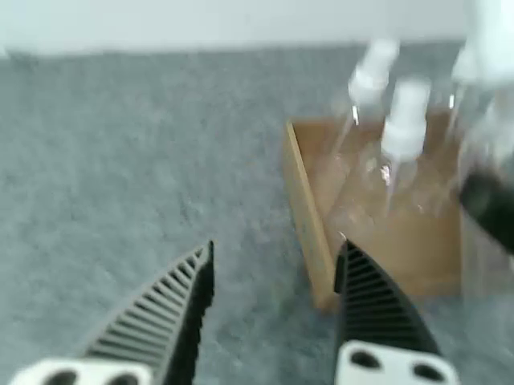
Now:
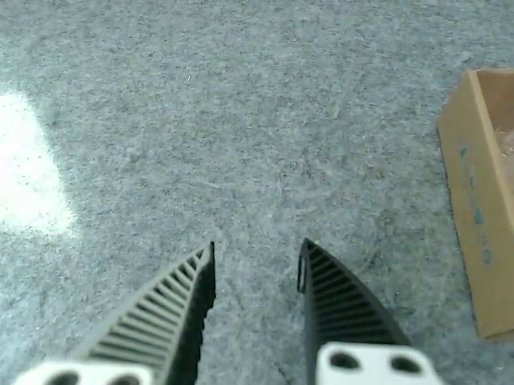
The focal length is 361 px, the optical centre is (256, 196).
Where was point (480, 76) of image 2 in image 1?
[296, 126]
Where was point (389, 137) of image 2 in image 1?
[246, 175]
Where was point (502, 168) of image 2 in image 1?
[309, 192]
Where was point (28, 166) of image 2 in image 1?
out of view
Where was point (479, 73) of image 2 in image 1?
[294, 124]
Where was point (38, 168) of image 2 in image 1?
out of view
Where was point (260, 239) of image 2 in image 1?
hidden
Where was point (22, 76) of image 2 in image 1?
out of view
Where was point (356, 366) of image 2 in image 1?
on the gripper
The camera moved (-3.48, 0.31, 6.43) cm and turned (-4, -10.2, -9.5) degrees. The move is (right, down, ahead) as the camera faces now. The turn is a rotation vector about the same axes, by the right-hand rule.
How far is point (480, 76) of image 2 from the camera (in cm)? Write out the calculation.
Match in image 1: (296, 126)
Lens distortion: small
With the camera's turn undone = (296, 126) rotated by (4, 10.2, 9.5) degrees = (378, 110)
Shift in x = 378 − 480 = -102 px
Pixels from centre = 378 − 256 = 122 px
Depth = (focal length × move right − pixels from centre × move ahead) ÷ shift = (361 × (-3.48) − 122 × 6.43) ÷ (-102) = (-1256.28 − 784.46) ÷ (-102) = -2040.74 ÷ (-102) = 20.0 cm
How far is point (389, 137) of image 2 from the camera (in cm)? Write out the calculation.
Match in image 1: (246, 175)
Lens distortion: small
With the camera's turn undone = (246, 175) rotated by (4, 10.2, 9.5) degrees = (316, 153)
Shift in x = 316 − 389 = -73 px
Pixels from centre = 316 − 256 = 60 px
Depth = (focal length × move right − pixels from centre × move ahead) ÷ shift = (361 × (-3.48) − 60 × 6.43) ÷ (-73) = (-1256.28 − 385.8) ÷ (-73) = -1642.08 ÷ (-73) = 22.5 cm
